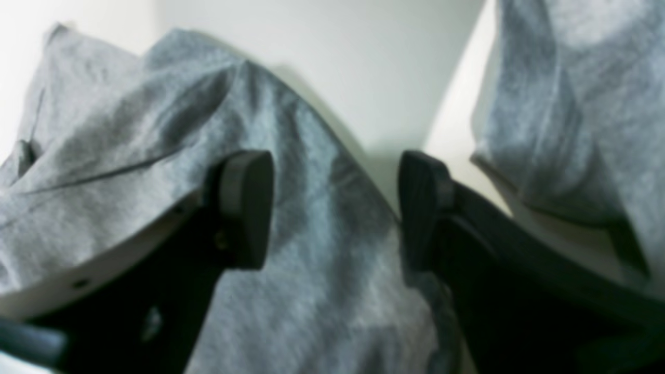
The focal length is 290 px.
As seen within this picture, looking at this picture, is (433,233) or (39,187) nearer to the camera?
(433,233)

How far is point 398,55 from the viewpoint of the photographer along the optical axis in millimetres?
139

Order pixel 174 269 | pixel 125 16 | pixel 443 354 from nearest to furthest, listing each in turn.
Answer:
pixel 174 269 < pixel 443 354 < pixel 125 16

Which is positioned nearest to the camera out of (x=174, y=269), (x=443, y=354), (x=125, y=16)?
(x=174, y=269)

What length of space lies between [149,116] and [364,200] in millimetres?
118

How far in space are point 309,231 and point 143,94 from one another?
0.368 ft

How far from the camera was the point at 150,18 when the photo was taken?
0.591 feet

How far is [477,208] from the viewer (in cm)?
7.7

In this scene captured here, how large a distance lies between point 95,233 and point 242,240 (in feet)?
0.407

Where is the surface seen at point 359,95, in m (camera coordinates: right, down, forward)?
(0.013, -0.046, 0.143)

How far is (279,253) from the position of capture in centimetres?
14.2

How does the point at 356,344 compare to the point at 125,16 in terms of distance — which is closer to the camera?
the point at 356,344

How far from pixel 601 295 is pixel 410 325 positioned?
9.0 cm

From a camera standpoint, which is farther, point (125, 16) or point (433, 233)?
point (125, 16)

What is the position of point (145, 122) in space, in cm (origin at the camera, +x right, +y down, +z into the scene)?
(-9.7, -3.4, 14.6)

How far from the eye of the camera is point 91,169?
0.154m

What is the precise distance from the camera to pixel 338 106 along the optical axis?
146 millimetres

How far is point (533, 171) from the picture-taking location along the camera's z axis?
11.2 cm

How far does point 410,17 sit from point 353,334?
154 mm

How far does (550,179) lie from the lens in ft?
0.356

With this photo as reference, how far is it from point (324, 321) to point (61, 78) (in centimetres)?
23.5

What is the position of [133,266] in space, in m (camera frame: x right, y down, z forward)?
(-0.040, 0.016, 0.057)

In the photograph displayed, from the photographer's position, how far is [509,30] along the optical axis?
11.6 cm
